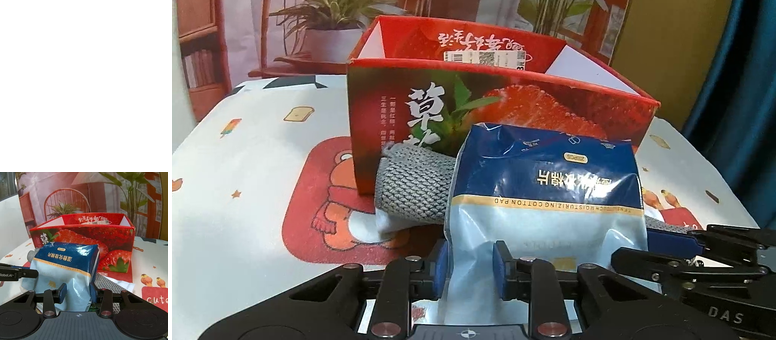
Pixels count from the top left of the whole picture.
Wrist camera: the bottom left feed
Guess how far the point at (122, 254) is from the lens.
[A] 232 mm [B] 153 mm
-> A
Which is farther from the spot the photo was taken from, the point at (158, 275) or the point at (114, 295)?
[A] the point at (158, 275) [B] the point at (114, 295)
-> A
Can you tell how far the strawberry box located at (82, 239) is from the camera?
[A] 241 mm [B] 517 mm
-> A
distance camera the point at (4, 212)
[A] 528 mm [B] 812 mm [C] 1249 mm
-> B
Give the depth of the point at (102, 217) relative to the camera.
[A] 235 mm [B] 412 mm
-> B
